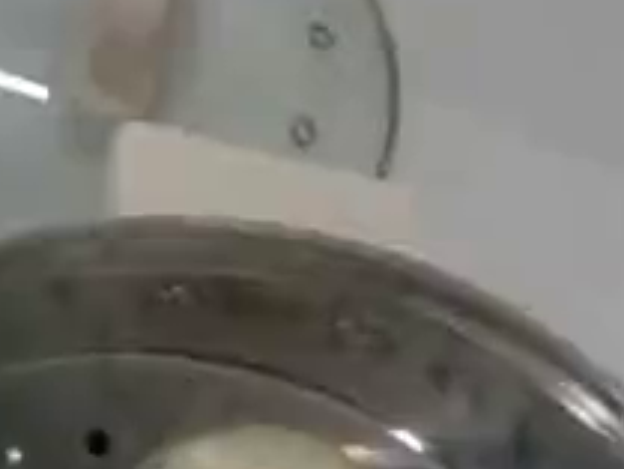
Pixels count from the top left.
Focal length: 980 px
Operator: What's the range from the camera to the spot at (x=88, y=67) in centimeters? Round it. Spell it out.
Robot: Forty-three centimetres.
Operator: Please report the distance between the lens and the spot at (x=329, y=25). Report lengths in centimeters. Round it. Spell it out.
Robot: Fifty-two centimetres.
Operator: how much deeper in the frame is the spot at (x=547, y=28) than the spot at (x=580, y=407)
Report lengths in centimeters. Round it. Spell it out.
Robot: Thirty-six centimetres.
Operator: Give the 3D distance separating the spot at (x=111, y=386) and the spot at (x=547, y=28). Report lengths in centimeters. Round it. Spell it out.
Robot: Forty-one centimetres.
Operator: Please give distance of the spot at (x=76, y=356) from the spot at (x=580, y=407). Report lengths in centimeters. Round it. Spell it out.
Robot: Twelve centimetres.
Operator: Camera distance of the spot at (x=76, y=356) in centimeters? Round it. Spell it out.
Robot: Twenty-four centimetres.
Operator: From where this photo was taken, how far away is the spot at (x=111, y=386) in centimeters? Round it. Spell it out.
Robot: Twenty-five centimetres.
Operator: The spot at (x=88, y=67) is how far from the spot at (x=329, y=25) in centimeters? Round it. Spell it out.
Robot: Fourteen centimetres.
